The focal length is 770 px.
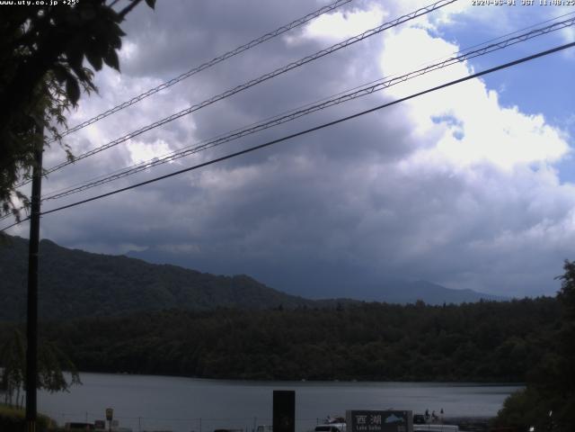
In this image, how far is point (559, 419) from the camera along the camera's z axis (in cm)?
3269

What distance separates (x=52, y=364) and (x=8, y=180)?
17109 millimetres

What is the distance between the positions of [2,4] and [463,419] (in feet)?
253

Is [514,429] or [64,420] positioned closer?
[514,429]

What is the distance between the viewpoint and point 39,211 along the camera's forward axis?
21.8 metres

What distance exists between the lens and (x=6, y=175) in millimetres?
12461

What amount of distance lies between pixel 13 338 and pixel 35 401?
7513 millimetres

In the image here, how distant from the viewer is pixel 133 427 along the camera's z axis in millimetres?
72062

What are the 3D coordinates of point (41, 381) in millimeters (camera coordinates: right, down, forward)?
(-9949, 6675, 31125)

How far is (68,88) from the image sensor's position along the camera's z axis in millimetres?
7547

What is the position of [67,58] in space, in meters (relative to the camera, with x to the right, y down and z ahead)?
(-1.97, -1.40, 6.88)

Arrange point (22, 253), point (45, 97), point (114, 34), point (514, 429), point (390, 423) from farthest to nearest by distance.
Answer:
point (22, 253), point (514, 429), point (390, 423), point (45, 97), point (114, 34)

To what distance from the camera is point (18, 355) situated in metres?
28.1

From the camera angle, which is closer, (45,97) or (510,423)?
(45,97)

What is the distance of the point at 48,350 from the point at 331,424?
2816cm

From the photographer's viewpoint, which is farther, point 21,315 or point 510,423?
point 510,423

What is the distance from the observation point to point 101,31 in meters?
6.56

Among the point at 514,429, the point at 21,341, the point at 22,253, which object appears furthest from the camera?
the point at 22,253

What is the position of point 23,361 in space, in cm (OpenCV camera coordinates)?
(-975, 536, 2842)

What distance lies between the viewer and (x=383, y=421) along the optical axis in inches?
914

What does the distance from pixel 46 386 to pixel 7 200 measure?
17159 mm

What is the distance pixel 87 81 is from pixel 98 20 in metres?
1.51

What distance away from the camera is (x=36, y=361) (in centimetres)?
2162
